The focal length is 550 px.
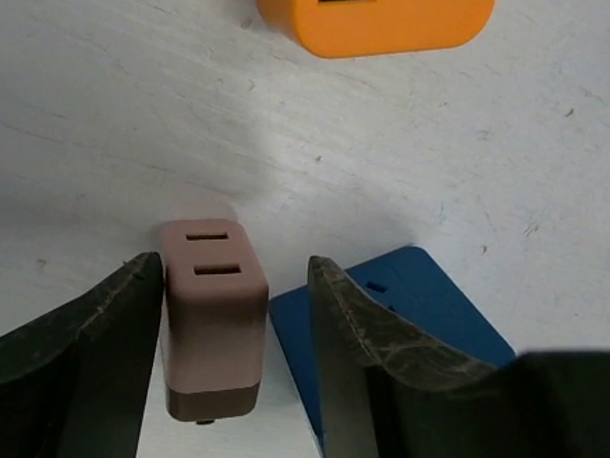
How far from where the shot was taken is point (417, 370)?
0.245 feet

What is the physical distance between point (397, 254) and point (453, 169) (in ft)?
0.113

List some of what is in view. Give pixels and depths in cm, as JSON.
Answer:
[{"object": "table", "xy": [14, 106], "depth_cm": 13.4}, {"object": "plug", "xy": [213, 320], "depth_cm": 13.9}, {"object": "blue block", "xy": [433, 297], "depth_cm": 17.6}]

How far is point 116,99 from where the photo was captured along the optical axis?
0.141 m

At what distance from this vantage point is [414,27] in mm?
124

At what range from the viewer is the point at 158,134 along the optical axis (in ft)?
0.491

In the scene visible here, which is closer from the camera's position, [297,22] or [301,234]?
[297,22]

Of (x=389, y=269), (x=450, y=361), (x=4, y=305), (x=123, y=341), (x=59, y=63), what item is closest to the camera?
(x=450, y=361)

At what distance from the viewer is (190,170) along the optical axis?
15.8 cm

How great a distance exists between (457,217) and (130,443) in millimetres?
133

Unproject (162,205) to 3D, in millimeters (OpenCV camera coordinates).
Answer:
(-43, -7, 161)

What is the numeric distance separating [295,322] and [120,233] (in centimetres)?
6.3

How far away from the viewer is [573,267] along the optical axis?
23.2 cm

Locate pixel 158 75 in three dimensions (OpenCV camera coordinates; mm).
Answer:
(-39, -41, 142)

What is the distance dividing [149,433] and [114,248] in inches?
3.42

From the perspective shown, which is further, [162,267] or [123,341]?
[162,267]

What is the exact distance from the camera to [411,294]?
17.9 centimetres

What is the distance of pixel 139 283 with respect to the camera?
12.1 cm
